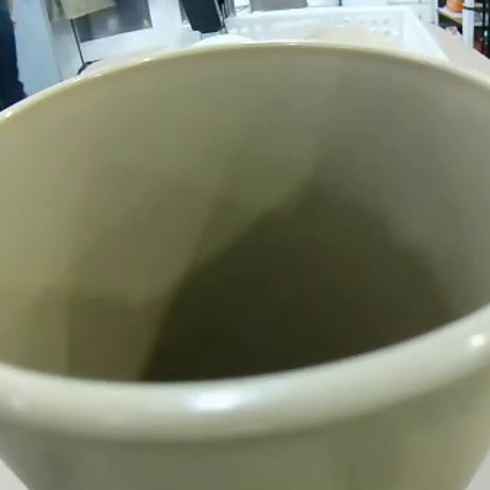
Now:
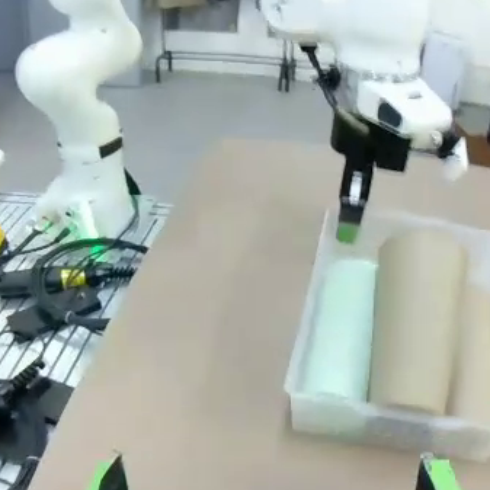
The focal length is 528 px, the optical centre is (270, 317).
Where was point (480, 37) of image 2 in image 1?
out of view
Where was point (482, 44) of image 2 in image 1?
out of view
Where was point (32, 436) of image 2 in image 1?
out of view
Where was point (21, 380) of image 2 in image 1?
out of view
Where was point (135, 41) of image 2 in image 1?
out of view
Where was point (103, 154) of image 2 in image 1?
out of view
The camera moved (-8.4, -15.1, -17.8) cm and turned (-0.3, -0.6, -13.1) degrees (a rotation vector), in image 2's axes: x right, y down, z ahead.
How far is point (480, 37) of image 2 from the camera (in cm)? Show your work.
Match in image 1: out of view, so can't triangulate
Depth by eye ≈ 343.3 cm
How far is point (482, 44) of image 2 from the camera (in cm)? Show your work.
Match in image 1: out of view, so can't triangulate
Depth by eye ≈ 347.2 cm
